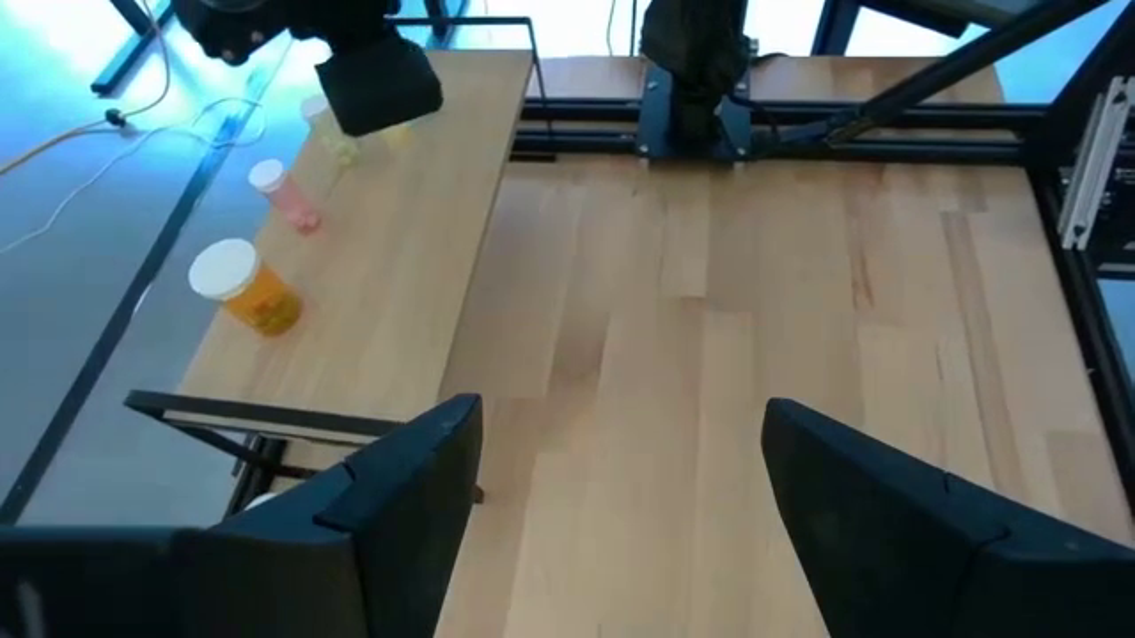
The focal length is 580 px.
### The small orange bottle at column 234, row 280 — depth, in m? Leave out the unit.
0.386

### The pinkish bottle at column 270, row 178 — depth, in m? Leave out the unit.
0.433

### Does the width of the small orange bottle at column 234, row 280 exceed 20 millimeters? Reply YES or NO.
YES

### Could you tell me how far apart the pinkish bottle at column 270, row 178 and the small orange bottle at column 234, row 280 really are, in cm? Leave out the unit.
9.4

